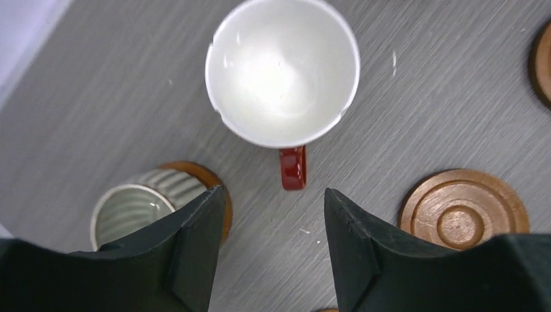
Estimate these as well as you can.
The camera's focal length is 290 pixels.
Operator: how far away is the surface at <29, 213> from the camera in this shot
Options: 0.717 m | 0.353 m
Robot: 0.353 m
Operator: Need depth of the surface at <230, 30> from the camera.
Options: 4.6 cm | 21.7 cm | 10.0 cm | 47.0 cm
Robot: 21.7 cm
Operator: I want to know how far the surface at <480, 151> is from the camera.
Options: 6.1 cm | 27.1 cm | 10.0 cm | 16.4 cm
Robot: 27.1 cm
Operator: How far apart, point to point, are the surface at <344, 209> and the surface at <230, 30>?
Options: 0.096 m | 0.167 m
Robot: 0.167 m
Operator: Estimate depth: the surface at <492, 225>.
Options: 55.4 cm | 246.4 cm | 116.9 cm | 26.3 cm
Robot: 26.3 cm
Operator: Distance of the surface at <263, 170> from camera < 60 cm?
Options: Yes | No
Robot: Yes
